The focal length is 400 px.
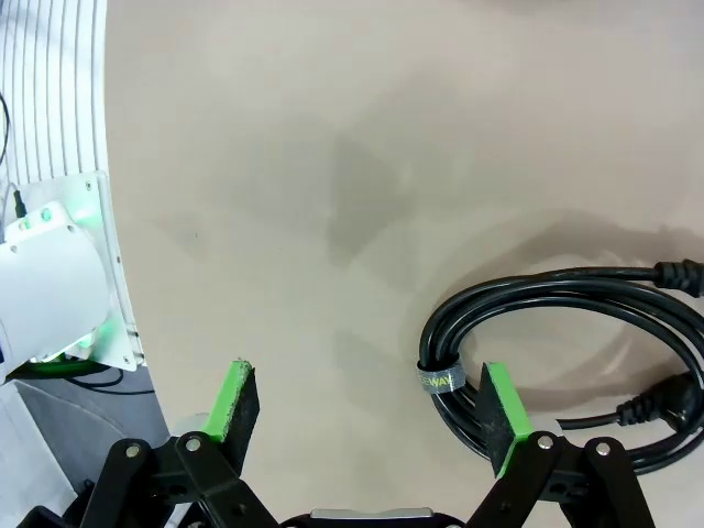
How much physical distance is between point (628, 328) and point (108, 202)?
1.508ft

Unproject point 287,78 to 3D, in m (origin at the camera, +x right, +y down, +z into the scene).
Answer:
(-0.029, -0.087, 0.160)

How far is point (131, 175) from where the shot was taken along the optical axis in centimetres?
19.1

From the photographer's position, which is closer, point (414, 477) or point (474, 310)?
point (474, 310)

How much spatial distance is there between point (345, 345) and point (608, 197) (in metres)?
0.145

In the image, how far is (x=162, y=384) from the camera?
24.0 cm

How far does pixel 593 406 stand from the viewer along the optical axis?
184 mm

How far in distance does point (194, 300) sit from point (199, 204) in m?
0.055

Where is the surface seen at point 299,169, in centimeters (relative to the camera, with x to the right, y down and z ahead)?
(-2.4, -4.8, 17.4)

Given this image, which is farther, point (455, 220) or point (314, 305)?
point (314, 305)

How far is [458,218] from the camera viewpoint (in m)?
0.167

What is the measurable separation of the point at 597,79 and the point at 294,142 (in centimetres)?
13.7

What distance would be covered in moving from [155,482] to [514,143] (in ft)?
0.577

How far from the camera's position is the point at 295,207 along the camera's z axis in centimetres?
18.0

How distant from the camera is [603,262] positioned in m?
0.159

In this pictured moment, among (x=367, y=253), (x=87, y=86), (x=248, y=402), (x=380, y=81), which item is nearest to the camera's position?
(x=248, y=402)

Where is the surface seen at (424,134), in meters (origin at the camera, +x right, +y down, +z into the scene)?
(0.029, -0.059, 0.158)

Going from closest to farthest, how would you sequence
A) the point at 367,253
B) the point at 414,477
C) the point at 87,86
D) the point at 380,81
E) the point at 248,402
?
the point at 248,402 → the point at 380,81 → the point at 367,253 → the point at 414,477 → the point at 87,86

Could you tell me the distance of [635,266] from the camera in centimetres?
15.6

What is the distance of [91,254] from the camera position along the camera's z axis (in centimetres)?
36.9

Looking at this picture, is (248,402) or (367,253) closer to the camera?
(248,402)

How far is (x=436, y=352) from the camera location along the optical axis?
17.6 cm

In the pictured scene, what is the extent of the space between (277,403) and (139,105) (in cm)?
18.4
